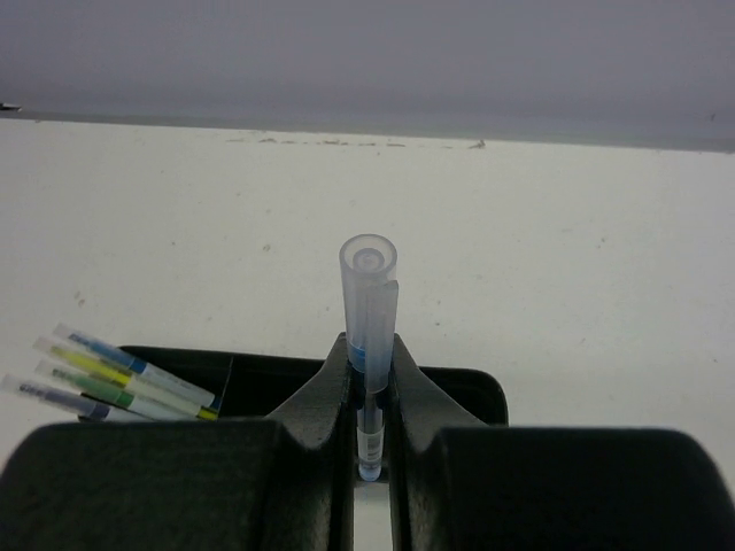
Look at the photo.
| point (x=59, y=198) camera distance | 499 mm. |
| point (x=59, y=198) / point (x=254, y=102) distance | 243 mm. |
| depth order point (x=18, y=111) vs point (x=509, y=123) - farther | Point (x=18, y=111). |
